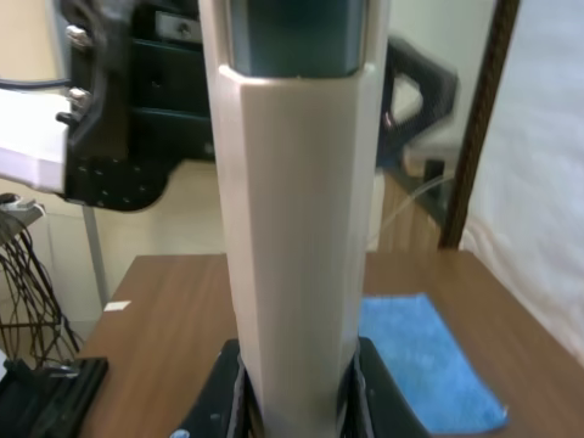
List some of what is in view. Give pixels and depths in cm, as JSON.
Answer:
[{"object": "cloth", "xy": [420, 354], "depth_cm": 63.9}]

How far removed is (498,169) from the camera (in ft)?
2.842

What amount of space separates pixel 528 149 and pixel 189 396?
74.9cm

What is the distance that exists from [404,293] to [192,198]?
3.427 feet

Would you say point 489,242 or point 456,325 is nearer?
point 456,325

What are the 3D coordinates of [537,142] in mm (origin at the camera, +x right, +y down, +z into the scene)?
(461, -143, 742)

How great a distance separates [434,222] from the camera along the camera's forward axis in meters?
1.232

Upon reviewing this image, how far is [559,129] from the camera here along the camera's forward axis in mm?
692

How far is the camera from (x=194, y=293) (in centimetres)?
80.1

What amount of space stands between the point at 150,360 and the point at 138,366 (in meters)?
0.020

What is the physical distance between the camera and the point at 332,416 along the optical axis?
2.92 inches

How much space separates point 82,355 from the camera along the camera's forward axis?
25.11 inches

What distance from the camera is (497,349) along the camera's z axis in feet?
2.148

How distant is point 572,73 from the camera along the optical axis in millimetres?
665

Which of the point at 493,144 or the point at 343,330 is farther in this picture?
the point at 493,144

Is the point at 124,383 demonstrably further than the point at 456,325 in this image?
No

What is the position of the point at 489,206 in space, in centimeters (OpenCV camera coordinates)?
(44.8, -2.9, 89.6)

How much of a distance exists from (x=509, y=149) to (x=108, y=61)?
2.811ft
